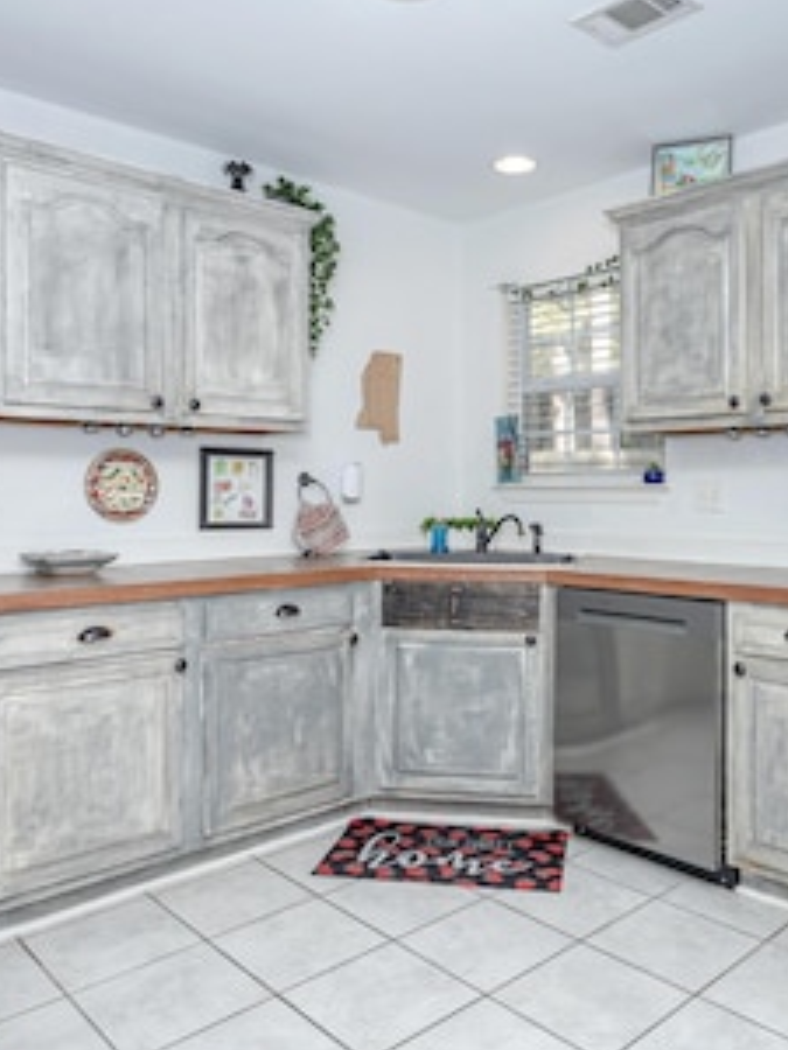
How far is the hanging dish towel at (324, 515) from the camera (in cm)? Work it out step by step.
Edge pixels: (316, 476), (309, 558)
Actual size ~ 32.7 cm
Apparent size = sqrt((316 - 309)**2 + (558 - 476)**2) = 82 px
Focal length ~ 930 px
Depth = focal length * actual size / apparent size = 930 * 32.7 / 82 = 370.9 cm
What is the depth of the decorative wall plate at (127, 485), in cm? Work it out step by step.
Edge pixels: (84, 485), (160, 485)
Actual size ~ 26.7 cm
Apparent size = 160 - 84 = 76 px
Depth = focal length * actual size / apparent size = 930 * 26.7 / 76 = 326.7 cm
